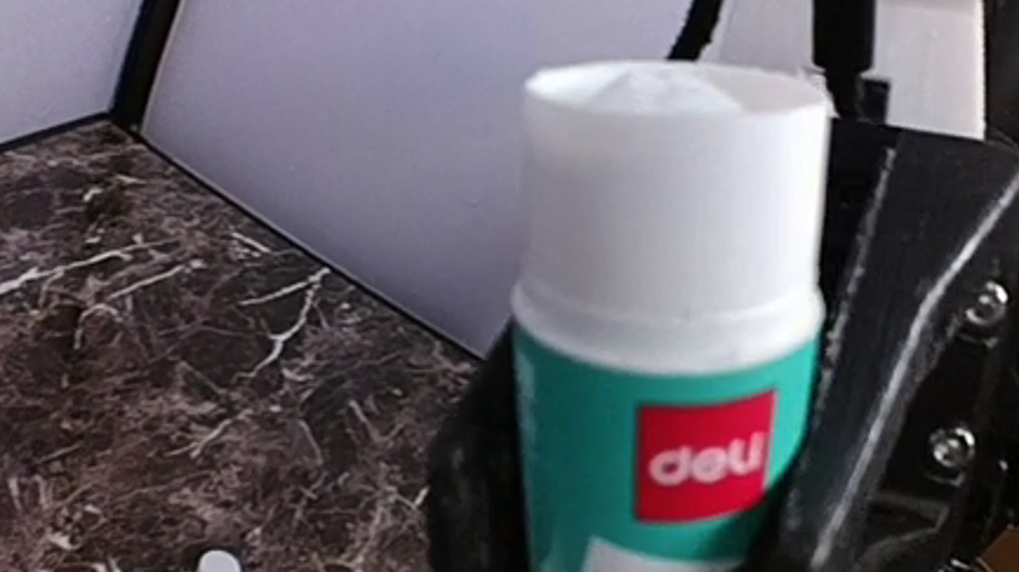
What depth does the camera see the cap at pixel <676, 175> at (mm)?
49 millimetres, roughly.
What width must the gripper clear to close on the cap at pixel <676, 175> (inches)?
Probably around 0.8 inches.
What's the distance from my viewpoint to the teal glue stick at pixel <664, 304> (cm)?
It's 5.1 centimetres away.
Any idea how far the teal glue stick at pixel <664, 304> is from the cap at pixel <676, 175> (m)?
Roughly 0.008 metres.
